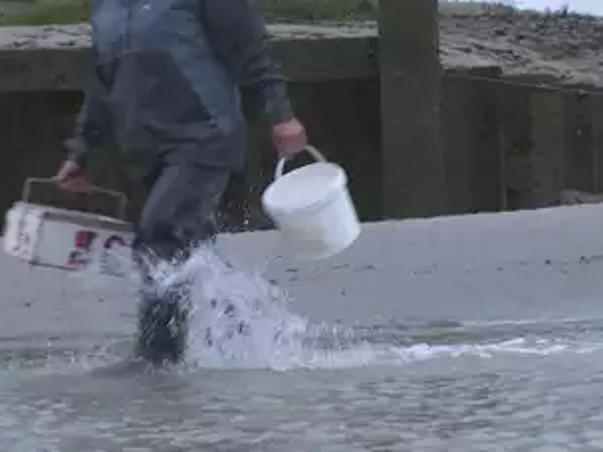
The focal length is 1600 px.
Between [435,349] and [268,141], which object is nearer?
[435,349]

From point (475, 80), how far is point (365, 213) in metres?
1.17

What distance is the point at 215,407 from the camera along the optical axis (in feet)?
12.9

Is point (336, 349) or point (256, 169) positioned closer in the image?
point (336, 349)

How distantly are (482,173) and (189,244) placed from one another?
233 inches

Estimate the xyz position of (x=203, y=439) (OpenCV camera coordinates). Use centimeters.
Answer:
(-21, 46, 343)

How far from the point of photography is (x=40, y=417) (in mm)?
3843

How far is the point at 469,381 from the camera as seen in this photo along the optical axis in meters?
4.27

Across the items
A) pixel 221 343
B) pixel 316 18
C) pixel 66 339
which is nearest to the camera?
pixel 221 343

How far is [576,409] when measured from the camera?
366cm

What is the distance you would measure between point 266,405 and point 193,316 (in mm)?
1026

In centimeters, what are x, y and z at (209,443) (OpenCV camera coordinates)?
(-19, 46, 337)

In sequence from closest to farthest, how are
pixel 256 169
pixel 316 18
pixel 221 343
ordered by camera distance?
1. pixel 221 343
2. pixel 256 169
3. pixel 316 18

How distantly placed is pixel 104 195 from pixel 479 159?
212 inches

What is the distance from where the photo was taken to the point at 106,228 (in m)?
4.88

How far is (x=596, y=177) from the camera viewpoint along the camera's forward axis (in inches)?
419

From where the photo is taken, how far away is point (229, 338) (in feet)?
16.7

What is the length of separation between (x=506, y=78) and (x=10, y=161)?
329 cm

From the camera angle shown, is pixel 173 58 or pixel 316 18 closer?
pixel 173 58

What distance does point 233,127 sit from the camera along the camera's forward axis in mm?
4860

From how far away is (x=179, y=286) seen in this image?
4.81 meters

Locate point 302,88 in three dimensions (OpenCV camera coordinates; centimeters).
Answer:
(1, -88, 1018)

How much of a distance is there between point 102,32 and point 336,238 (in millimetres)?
976
